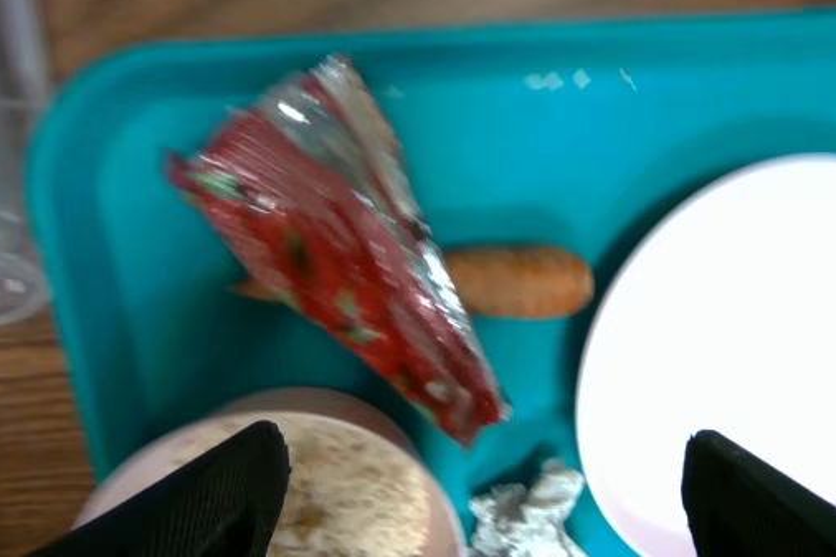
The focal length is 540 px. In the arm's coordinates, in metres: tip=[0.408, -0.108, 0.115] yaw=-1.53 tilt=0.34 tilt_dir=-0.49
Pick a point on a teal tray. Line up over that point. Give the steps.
Teal tray: at (560, 166)
Spot straight below the gripper: (442, 330)
Error right in the image ≈ 0.049 m
Error up in the image ≈ 0.051 m
Image right, in the arm's axes = (cos(yaw), sin(yaw)) = (cos(-1.53), sin(-1.53)) = (0.041, -0.999)
Image up, in the arm's axes = (-sin(yaw), cos(yaw)) = (0.999, 0.041)
Move = error right × image right + error up × image up = 0.049 × (0.041, -0.999) + 0.051 × (0.999, 0.041) = (0.053, -0.047) m
Target = tip + move = (0.408, -0.108) + (0.053, -0.047) = (0.461, -0.155) m
Distance to move = √(0.053² + (-0.047)²) = 0.071 m
Lined up before moving (within 0.02 m)? 0.071 ≥ 0.02, so no
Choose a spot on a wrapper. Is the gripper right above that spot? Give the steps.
Wrapper: at (293, 182)
Spot straight below the gripper: (442, 330)
Error right in the image ≈ -0.044 m
Error up in the image ≈ 0.046 m
Image right, in the arm's axes = (cos(yaw), sin(yaw)) = (cos(-1.53), sin(-1.53)) = (0.041, -0.999)
Image up, in the arm's axes = (-sin(yaw), cos(yaw)) = (0.999, 0.041)
Move = error right × image right + error up × image up = -0.044 × (0.041, -0.999) + 0.046 × (0.999, 0.041) = (0.044, 0.046) m
Target = tip + move = (0.408, -0.108) + (0.044, 0.046) = (0.452, -0.062) m
Distance to move = √(0.044² + 0.046²) = 0.064 m
Lined up (within 0.02 m)? 0.064 ≥ 0.02, so no
